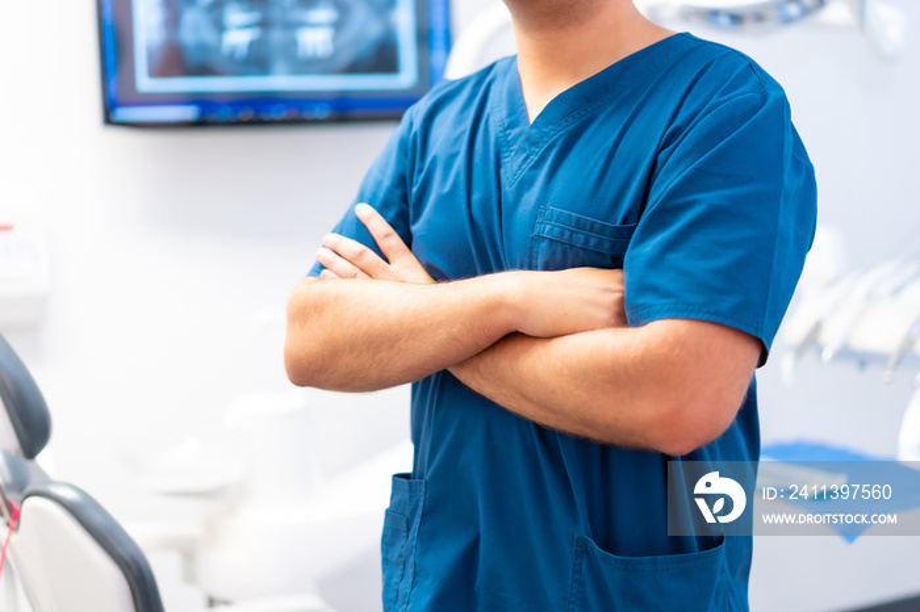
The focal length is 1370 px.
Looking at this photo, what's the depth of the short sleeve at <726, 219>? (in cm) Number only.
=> 123
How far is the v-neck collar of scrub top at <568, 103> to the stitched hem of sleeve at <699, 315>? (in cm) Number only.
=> 28
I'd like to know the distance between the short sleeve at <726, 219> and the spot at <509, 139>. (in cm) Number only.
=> 27
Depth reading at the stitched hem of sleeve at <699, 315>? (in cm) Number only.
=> 122
